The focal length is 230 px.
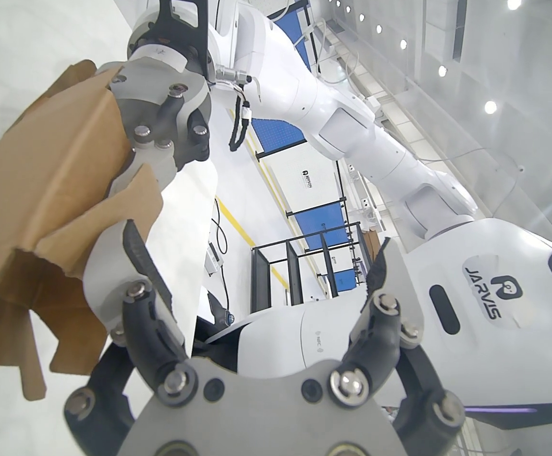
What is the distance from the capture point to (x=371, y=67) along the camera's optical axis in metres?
5.33

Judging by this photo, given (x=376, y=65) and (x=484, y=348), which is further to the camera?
(x=376, y=65)

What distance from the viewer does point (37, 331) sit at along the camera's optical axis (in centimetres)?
18.3

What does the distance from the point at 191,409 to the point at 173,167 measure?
0.12 metres

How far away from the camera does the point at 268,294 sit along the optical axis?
2.34 metres

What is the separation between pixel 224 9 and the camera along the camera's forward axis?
0.21m

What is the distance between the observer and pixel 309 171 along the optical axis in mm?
3626

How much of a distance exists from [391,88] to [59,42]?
622.5 centimetres

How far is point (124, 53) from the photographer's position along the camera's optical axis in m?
0.38

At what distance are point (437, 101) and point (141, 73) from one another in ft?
17.51

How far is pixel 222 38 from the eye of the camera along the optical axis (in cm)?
20.7

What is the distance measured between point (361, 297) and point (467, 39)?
452.2cm

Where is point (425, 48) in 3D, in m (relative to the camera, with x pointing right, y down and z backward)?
(2.572, -3.078, -3.813)

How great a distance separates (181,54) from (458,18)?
4850 millimetres

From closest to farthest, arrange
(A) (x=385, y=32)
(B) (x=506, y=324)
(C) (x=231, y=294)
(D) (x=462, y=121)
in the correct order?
1. (B) (x=506, y=324)
2. (C) (x=231, y=294)
3. (D) (x=462, y=121)
4. (A) (x=385, y=32)

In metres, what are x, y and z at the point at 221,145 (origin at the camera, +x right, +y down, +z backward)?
(-0.575, -0.873, -2.407)

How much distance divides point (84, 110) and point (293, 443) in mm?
134

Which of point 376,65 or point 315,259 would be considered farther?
point 376,65

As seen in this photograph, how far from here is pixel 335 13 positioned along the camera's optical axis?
5240 mm

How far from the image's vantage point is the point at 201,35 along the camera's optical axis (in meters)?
0.17

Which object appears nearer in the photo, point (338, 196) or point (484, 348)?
point (484, 348)

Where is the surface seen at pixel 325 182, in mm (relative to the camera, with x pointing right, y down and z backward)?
(787, -737, -3736)

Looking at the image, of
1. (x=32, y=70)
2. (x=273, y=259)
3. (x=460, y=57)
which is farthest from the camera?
(x=460, y=57)
